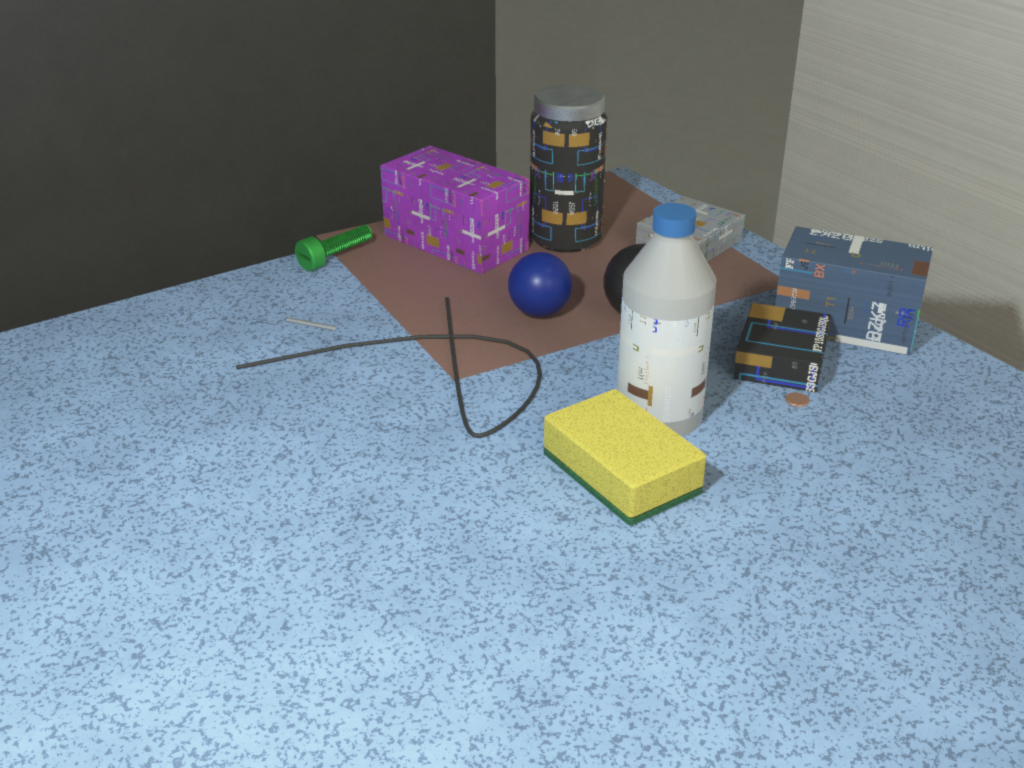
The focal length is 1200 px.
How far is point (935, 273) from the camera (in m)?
1.368
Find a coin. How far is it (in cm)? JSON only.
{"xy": [797, 399], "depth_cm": 94.2}
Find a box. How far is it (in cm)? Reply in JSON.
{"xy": [782, 347], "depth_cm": 96.0}
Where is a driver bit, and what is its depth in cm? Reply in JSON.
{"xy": [311, 324], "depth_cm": 104.2}
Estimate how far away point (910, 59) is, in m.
1.309
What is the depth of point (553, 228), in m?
1.148
